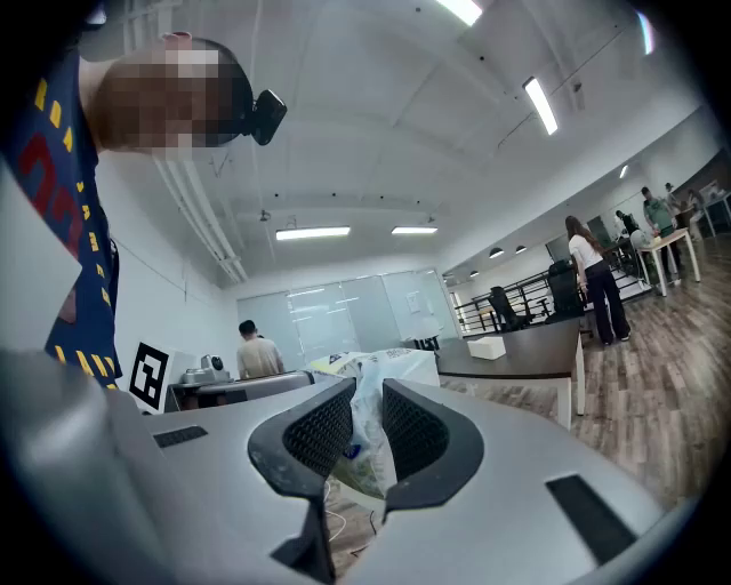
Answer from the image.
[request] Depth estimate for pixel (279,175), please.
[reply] 7.4ft.
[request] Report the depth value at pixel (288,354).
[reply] 9.9ft.
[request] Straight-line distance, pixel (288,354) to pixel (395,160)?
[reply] 13.3ft.
